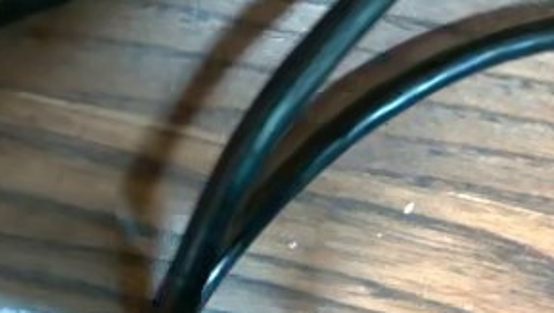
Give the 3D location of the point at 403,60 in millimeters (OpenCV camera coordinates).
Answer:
(18, -14, 90)

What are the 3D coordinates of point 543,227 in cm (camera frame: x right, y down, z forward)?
(4.6, 1.2, 11.1)

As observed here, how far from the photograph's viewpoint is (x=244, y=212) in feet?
0.306

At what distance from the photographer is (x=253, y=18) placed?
8.2 centimetres

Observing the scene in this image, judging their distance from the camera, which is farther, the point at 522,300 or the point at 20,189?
the point at 522,300

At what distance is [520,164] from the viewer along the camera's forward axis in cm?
10.4

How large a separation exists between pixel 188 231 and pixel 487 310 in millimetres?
59

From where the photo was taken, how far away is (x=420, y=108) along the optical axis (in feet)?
0.310

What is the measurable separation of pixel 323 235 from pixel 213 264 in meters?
0.018

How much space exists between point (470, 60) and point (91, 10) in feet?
0.174

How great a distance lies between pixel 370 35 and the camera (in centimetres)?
8.7

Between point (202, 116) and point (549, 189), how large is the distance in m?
0.061

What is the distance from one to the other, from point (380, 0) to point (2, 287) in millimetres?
67

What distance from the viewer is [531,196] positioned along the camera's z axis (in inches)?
4.22

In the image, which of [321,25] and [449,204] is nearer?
[321,25]

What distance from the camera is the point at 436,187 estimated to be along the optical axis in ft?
0.332

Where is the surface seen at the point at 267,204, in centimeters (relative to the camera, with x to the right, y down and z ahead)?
(-0.2, 0.7, 9.3)

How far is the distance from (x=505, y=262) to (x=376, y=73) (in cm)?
4.5

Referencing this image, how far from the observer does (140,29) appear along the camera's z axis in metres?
0.079

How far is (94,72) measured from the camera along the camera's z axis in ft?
0.262

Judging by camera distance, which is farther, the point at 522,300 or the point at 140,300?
the point at 522,300
